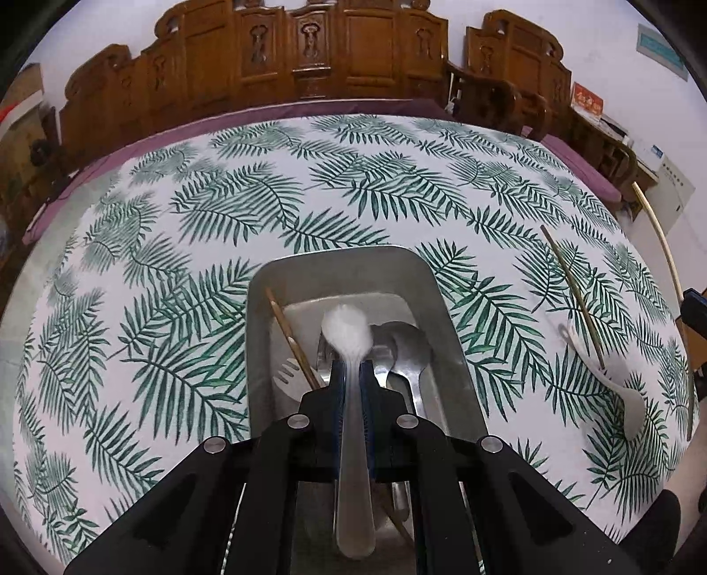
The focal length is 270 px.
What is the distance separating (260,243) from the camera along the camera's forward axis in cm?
26.4

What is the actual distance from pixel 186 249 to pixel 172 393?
0.535 feet

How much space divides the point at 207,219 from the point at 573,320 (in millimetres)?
440

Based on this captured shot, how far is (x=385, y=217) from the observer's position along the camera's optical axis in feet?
0.95

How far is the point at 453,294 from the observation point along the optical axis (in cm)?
23.4

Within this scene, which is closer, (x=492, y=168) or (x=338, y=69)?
(x=492, y=168)

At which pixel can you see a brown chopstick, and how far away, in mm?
[579, 298], 235 mm

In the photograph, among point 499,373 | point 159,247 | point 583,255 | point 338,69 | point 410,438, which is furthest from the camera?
point 338,69

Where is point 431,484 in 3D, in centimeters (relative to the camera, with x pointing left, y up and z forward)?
(-1.9, -4.5, 5.3)

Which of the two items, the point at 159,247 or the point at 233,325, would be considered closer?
the point at 233,325

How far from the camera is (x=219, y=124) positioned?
0.78m

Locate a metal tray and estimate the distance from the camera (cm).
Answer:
(446, 319), 17.1 cm

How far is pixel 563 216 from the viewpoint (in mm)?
330

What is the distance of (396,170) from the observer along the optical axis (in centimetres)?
34.9

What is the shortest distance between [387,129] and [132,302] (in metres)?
0.50

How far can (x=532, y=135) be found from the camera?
60.7 centimetres

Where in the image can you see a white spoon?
(619,389)

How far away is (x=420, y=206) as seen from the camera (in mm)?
305

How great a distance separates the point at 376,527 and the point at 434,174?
1.351 ft

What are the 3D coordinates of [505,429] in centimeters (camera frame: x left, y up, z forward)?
(-11.7, -9.8, 16.7)
